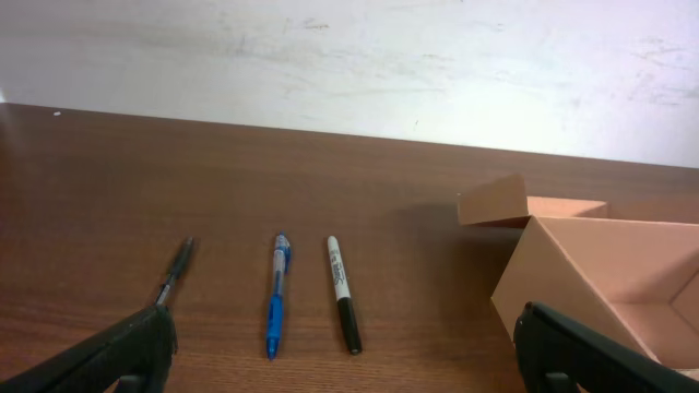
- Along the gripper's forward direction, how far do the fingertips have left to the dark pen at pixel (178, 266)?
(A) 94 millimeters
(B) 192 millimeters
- B
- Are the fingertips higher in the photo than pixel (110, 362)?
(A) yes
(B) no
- A
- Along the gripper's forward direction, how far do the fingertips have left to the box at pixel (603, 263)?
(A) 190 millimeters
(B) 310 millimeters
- A
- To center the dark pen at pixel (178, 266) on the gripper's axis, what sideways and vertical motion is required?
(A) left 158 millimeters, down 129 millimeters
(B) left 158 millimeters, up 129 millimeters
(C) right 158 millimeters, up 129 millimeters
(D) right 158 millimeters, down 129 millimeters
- A
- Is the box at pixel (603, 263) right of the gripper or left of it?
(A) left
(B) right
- B
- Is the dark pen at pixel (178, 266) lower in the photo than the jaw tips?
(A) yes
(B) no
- B
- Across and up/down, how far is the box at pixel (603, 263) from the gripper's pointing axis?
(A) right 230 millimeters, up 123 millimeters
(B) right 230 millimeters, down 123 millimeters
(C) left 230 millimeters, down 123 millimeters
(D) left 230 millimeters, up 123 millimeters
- B
